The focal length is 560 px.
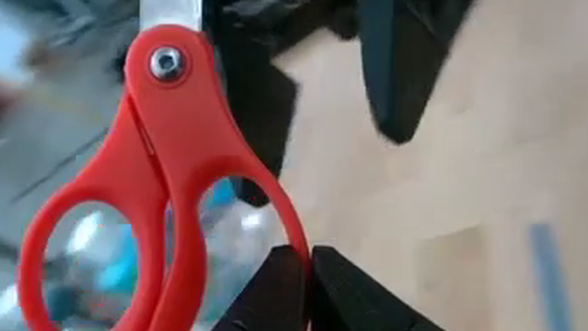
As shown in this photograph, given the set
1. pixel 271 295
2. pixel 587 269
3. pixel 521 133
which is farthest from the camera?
pixel 521 133

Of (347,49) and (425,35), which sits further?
(347,49)

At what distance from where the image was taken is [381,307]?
0.08 metres

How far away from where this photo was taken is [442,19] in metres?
0.17

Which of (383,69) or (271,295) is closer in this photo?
(271,295)

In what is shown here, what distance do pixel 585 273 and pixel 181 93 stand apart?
0.26 metres

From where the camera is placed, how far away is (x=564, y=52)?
36.5 cm

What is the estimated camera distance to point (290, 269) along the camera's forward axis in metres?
0.09

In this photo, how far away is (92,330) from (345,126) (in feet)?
0.87

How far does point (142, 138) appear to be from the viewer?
0.11 m

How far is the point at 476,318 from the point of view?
318 mm

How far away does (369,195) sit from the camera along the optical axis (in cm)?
42.9

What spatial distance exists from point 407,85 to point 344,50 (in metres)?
0.42

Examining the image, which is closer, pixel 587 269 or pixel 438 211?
pixel 587 269

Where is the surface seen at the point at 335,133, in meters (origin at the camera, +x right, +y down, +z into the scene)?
(0.035, -0.028, 0.498)

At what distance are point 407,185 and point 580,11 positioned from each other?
0.512 ft

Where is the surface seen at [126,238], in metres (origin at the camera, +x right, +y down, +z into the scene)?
(-0.106, 0.046, 0.344)

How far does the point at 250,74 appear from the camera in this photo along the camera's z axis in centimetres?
20.6

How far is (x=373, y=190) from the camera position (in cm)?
42.8

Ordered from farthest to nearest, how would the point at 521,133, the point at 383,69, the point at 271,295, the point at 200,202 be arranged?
the point at 521,133 > the point at 383,69 > the point at 200,202 > the point at 271,295

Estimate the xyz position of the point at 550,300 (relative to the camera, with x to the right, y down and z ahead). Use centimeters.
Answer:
(13.0, 6.9, 29.4)

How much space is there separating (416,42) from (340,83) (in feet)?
1.25

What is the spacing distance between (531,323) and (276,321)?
0.26 m
